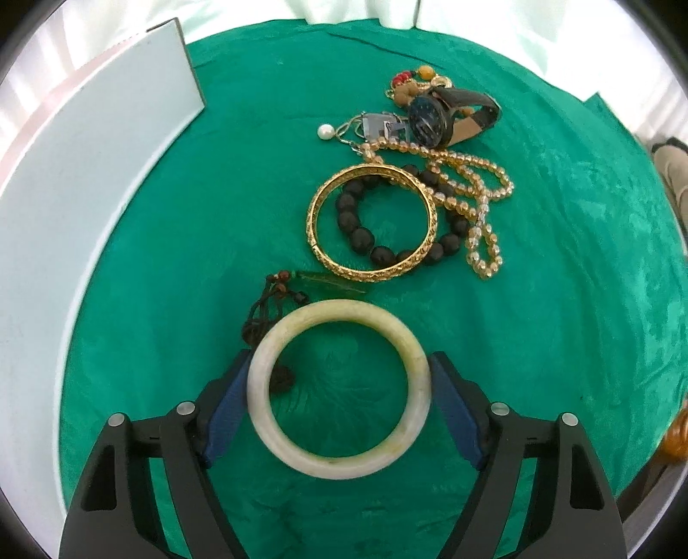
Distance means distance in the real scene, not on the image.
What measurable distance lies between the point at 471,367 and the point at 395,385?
4.2 cm

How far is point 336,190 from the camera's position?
152 mm

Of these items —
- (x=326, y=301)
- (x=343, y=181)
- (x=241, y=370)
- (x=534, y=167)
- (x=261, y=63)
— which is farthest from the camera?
(x=261, y=63)

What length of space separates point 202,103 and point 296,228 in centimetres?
17.0

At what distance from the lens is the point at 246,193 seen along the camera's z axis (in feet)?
0.492

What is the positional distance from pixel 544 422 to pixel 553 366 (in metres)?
0.082

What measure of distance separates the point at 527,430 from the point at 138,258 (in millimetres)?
217

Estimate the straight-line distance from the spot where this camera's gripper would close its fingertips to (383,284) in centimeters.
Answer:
4.0

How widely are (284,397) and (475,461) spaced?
8.7 cm

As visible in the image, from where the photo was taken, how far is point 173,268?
5.22 inches

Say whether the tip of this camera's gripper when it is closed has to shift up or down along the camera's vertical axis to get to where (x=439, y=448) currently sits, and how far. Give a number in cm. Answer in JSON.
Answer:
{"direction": "down", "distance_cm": 4.7}

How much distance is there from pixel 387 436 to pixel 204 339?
0.335ft

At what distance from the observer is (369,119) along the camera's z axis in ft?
0.524

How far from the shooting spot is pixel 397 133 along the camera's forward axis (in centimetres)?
15.9

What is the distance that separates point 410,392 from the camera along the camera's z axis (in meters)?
0.110

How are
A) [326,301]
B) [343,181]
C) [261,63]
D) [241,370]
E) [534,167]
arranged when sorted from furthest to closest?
[261,63]
[534,167]
[343,181]
[326,301]
[241,370]

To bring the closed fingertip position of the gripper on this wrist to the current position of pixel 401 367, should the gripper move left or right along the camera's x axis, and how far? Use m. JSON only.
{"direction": "right", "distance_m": 0.029}

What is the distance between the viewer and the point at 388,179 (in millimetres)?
151

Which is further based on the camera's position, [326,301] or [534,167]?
[534,167]

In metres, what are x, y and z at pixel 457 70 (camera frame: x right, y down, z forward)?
(0.143, -0.264, 0.225)

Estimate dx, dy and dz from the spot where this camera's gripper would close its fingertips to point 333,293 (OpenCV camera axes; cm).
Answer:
(-0.4, -3.0, 0.1)

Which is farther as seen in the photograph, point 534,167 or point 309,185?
point 534,167

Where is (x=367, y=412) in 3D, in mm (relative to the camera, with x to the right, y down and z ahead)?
(12, 60, 113)

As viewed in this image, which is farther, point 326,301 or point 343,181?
point 343,181

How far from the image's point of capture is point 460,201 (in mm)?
141

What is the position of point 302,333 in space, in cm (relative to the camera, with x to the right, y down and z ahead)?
(-1.9, 2.4, 12.4)

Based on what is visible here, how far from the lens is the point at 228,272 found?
0.436ft
